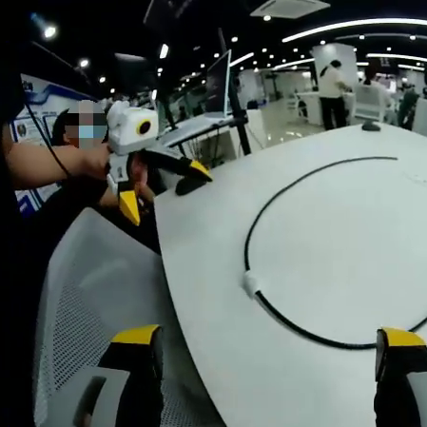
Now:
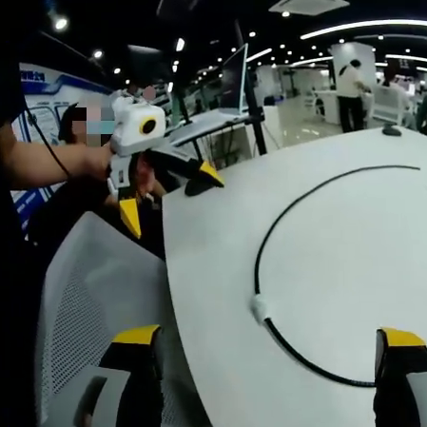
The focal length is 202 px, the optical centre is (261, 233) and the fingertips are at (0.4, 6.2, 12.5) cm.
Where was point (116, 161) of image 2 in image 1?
[114, 159]
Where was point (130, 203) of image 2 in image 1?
[130, 194]
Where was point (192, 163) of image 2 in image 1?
[183, 160]
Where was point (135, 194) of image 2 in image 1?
[134, 188]
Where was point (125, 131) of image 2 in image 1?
[123, 132]
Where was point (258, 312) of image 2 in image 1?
[249, 286]
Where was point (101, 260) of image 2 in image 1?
[100, 254]
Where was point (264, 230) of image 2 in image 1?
[252, 218]
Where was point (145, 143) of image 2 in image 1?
[140, 143]
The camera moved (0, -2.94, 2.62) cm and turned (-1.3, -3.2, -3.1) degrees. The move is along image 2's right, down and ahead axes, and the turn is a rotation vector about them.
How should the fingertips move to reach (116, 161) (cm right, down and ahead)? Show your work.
In image 1: (114, 159)
Lens distortion: too large to triangulate
Estimated depth ≈ 20.4 cm
Right of the camera ≈ -19.3 cm
Down from the camera ≈ -9.7 cm
From the fingertips = (right, down, depth) − fingertips = (-19.3, -9.7, 20.4) − (0.4, 6.2, 12.5) = (-19.7, -15.9, 7.9) cm
Would the fingertips close on that exact spot? no
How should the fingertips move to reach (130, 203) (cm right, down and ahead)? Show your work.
In image 1: (130, 194)
Lens distortion: too large to triangulate
Estimated depth ≈ 21.1 cm
Right of the camera ≈ -16.3 cm
Down from the camera ≈ -3.8 cm
From the fingertips = (right, down, depth) − fingertips = (-16.3, -3.8, 21.1) − (0.4, 6.2, 12.5) = (-16.7, -10.0, 8.6) cm
Would the fingertips close on that exact spot? no
